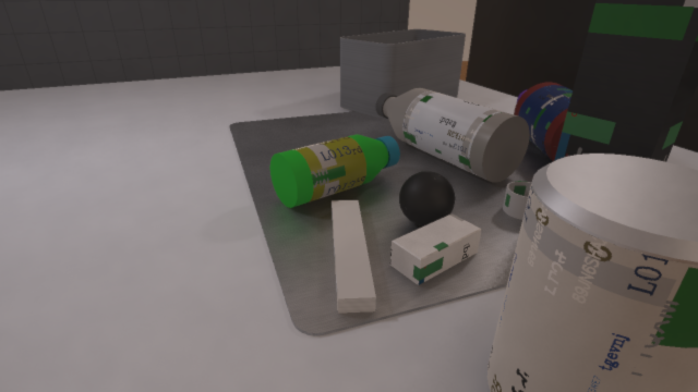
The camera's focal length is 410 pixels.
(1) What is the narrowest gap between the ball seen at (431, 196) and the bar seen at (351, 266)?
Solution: Around 0.031 m.
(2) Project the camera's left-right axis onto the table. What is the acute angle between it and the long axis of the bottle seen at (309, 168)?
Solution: Around 37°.
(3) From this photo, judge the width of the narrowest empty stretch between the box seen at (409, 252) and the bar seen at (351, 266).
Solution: Around 0.015 m.
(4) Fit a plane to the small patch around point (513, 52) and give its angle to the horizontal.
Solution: Around 90°.
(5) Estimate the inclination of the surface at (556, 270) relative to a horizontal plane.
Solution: Around 90°.
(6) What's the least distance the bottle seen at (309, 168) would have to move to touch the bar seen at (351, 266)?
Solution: Around 0.012 m.
